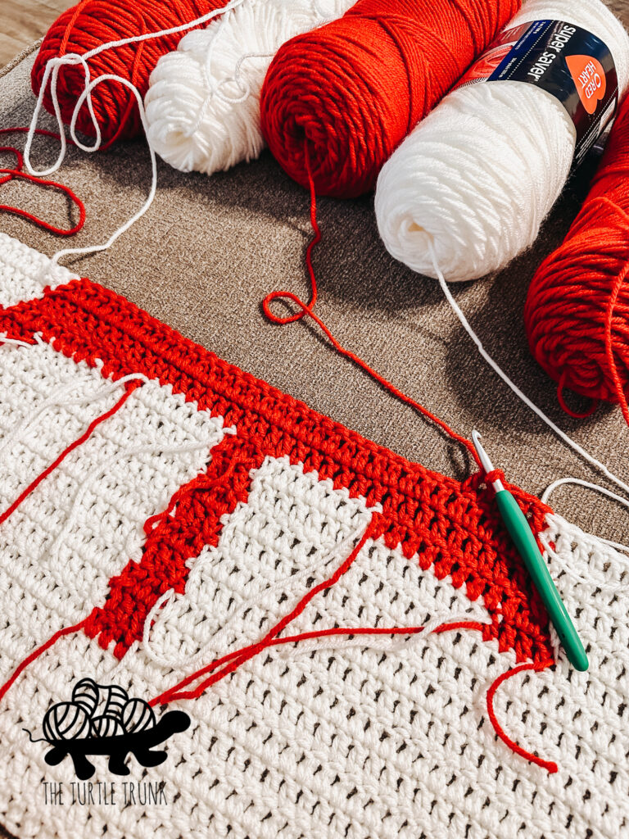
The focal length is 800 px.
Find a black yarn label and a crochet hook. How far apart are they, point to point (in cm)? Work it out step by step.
Black yarn label: pixel (557, 72), depth ≈ 50.1 cm
Crochet hook: pixel (534, 564), depth ≈ 42.1 cm
Gap across the image ≈ 29.7 cm
Depth gap = 50.1 - 42.1 = 8.0 cm
Straight-line distance = sqrt(gap across the image^2 + depth gap^2) = sqrt(29.7^2 + 8.0^2) = 30.8 cm
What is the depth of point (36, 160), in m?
0.57
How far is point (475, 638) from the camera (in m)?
0.41
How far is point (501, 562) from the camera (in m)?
0.43
